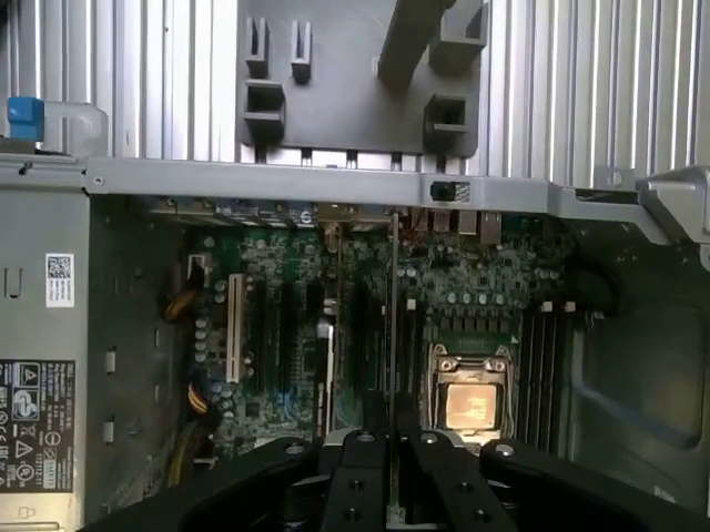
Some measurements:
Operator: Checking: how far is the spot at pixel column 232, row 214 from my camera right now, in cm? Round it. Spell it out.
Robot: twenty-six centimetres
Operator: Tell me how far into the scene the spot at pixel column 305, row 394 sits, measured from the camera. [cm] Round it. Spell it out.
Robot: thirty-six centimetres
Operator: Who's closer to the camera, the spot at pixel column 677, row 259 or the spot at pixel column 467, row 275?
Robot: the spot at pixel column 677, row 259
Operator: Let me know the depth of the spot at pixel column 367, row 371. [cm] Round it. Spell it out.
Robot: thirty-seven centimetres
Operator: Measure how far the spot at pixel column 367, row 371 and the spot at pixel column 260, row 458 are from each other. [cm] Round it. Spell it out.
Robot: twenty-eight centimetres
